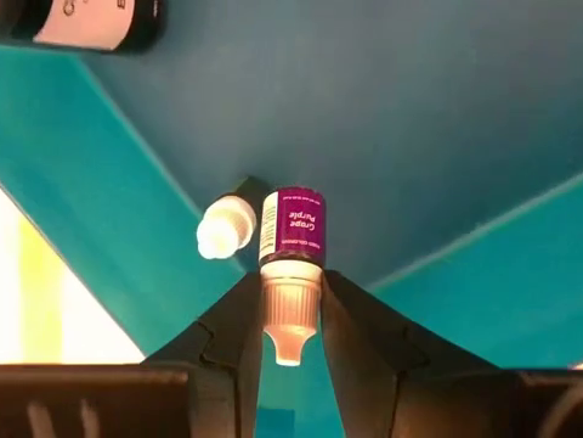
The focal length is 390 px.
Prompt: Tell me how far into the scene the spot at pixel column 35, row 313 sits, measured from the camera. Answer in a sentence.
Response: The spot at pixel column 35, row 313 sits 8.2 in from the camera.

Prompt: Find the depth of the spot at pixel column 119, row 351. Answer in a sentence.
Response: The depth of the spot at pixel column 119, row 351 is 8.1 in.

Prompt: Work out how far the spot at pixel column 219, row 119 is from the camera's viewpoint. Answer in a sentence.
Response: Measured from the camera, the spot at pixel column 219, row 119 is 6.1 in away.

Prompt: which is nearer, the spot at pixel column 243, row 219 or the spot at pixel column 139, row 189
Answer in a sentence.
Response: In the comparison between the spot at pixel column 243, row 219 and the spot at pixel column 139, row 189, the closer to the camera is the spot at pixel column 243, row 219.

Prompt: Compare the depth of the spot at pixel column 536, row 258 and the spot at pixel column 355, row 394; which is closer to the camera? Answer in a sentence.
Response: Of the spot at pixel column 536, row 258 and the spot at pixel column 355, row 394, the shallower in depth is the spot at pixel column 355, row 394.

